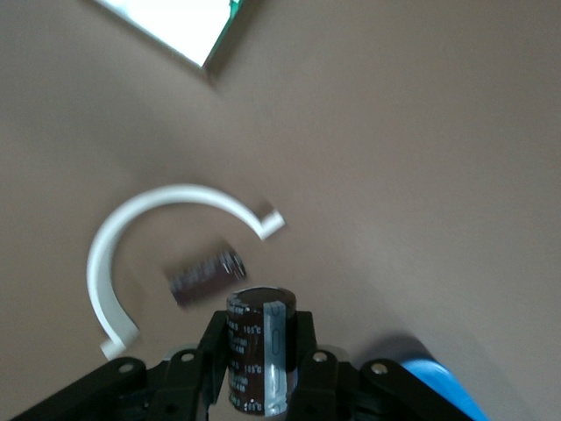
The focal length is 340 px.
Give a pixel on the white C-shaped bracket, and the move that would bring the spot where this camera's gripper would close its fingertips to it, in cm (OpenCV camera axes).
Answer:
[109,234], offset (-13.6, -4.5, 12.0)

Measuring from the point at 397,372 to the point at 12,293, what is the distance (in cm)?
34.8

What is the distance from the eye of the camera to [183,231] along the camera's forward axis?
30.8 centimetres

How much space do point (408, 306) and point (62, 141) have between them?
35.1 centimetres

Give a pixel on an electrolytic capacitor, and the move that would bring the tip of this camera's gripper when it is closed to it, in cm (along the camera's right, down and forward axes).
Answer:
(259,351), offset (0.1, -0.8, -3.1)

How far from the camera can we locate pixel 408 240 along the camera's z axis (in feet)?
1.062

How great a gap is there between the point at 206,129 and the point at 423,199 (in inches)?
8.19

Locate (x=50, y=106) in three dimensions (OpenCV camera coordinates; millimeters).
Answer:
(-195, -90, 282)

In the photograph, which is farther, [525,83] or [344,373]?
[525,83]

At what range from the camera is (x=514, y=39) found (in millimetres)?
297

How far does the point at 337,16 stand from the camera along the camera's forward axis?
0.932 ft

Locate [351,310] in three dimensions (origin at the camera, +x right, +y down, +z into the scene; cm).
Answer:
(6.6, 9.4, 33.2)

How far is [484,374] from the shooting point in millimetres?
356

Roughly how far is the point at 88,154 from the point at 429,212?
31.0 centimetres

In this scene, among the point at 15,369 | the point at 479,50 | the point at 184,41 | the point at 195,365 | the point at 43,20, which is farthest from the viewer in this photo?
the point at 15,369

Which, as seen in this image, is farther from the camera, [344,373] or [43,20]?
[43,20]

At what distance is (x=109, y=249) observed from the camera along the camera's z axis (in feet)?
0.979

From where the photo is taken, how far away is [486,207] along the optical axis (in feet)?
1.059

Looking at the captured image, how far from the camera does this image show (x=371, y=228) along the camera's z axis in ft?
1.046
